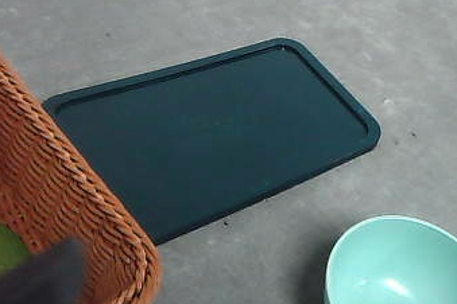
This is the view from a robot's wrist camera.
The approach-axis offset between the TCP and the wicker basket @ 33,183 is 0.280 m.
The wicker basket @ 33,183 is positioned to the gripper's left.
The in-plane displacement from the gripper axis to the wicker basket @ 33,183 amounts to 0.194 m left and 0.132 m down.
